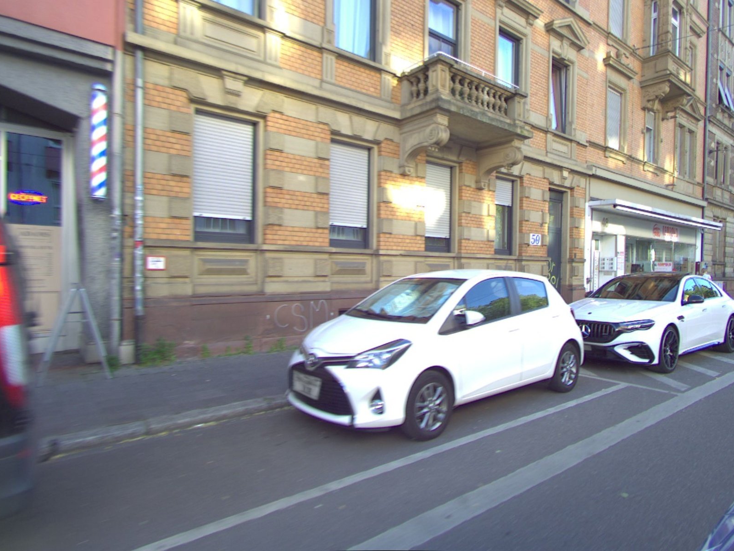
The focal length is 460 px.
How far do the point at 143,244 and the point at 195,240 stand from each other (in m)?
0.72

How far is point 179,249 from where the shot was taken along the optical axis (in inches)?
273

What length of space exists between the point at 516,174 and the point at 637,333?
6.46 m

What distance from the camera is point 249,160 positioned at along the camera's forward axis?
25.7 ft

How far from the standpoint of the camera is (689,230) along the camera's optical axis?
63.2ft

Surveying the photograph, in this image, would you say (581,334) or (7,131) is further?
(7,131)

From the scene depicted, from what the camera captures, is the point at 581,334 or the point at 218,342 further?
the point at 218,342

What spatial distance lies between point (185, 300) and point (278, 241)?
5.78ft

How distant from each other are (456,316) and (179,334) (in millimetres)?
4410

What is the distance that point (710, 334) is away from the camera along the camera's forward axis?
7.63 m

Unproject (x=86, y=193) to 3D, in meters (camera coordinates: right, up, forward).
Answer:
(-3.74, 1.06, 6.26)

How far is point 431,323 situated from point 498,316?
0.95 metres

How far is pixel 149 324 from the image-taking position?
6.65 metres

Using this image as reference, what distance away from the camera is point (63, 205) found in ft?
22.3

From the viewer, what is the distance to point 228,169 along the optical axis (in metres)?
7.64

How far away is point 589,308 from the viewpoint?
23.8ft

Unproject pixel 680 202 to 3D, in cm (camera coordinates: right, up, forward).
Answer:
(1317, 294, 1848)

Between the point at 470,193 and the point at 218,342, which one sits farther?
the point at 470,193

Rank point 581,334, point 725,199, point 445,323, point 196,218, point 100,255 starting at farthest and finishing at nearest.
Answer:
1. point 725,199
2. point 196,218
3. point 100,255
4. point 581,334
5. point 445,323

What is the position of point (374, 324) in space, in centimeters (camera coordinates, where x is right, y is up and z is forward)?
(8, -45, 443)

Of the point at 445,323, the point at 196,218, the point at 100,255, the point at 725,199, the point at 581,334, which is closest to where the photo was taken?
the point at 445,323

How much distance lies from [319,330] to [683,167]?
68.0 feet

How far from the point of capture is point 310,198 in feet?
26.9
